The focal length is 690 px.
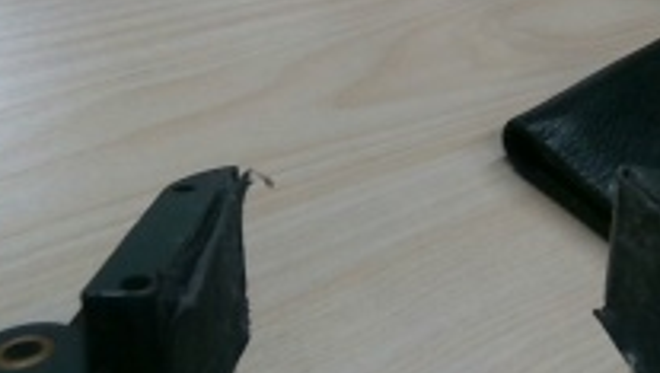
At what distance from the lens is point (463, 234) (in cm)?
17.6

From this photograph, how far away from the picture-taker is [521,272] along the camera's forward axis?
0.556ft

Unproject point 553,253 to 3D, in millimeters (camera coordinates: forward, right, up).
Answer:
(176, 58, -17)

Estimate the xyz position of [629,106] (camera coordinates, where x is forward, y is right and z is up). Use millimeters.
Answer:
(198, 89, 23)

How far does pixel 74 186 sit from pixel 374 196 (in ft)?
0.242

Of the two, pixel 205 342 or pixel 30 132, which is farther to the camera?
pixel 30 132

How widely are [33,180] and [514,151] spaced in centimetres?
12.4

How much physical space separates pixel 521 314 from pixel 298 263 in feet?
0.176

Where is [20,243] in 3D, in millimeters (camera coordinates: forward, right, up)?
(156, -67, -12)

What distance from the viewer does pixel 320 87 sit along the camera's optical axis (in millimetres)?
211

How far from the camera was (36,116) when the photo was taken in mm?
185

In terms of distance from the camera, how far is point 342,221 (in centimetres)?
17.3

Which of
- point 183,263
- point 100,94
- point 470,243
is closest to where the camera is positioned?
point 183,263

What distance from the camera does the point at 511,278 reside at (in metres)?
0.167

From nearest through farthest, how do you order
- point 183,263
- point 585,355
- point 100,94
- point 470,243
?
point 183,263, point 585,355, point 470,243, point 100,94

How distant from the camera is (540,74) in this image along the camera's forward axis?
0.233 m

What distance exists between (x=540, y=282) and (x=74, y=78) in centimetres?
13.8

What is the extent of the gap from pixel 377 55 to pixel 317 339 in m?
0.111

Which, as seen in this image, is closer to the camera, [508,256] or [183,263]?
[183,263]

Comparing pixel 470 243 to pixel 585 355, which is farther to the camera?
pixel 470 243

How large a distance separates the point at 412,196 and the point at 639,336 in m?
0.097

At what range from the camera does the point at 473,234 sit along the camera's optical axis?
0.580 ft

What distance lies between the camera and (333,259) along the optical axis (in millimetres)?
164
